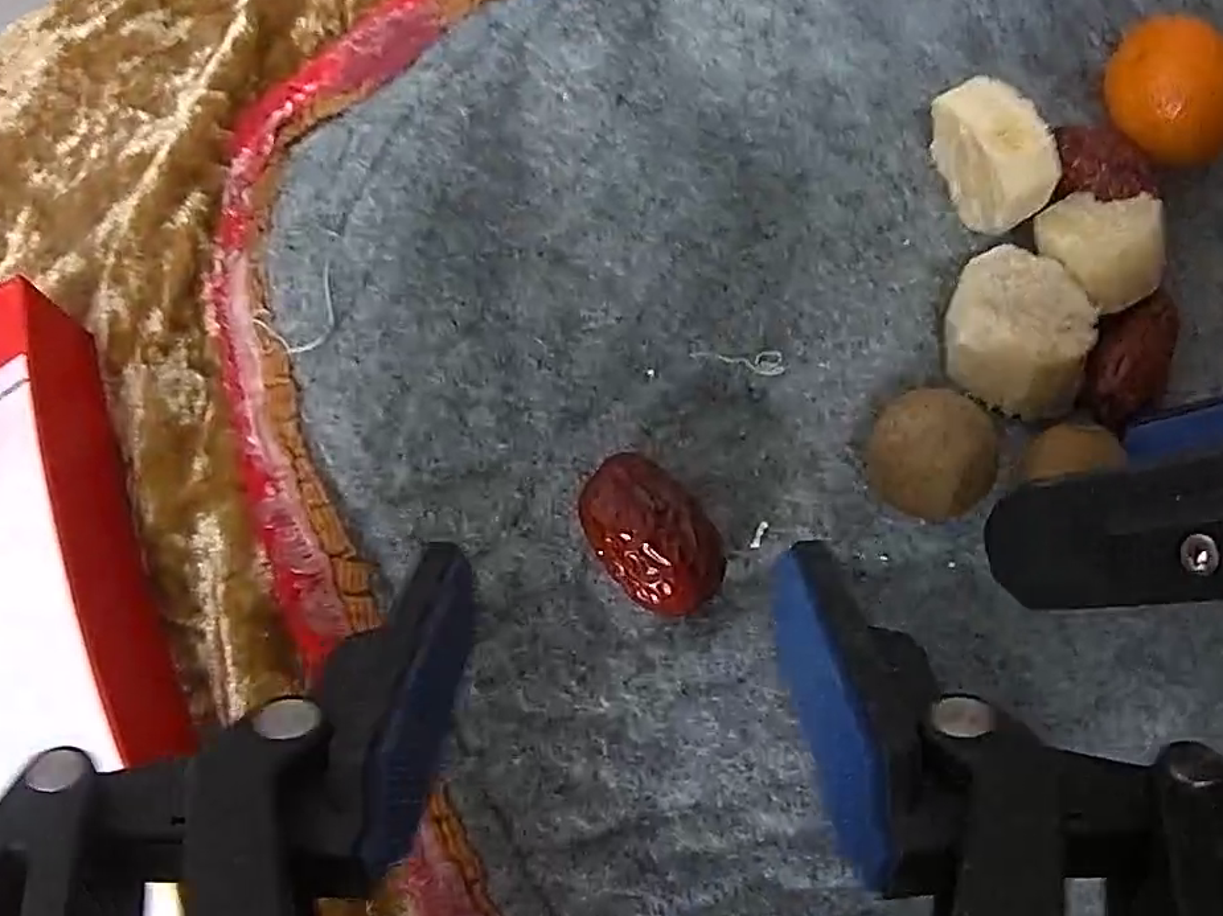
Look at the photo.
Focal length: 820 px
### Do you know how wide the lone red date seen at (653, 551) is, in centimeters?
1.8

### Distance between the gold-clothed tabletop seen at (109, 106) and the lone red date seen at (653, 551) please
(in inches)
7.6

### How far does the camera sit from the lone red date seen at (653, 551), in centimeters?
12.1

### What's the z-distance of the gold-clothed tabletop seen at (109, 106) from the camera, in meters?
0.189

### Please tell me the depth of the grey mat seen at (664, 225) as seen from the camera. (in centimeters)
15.3

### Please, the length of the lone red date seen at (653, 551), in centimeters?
2.8

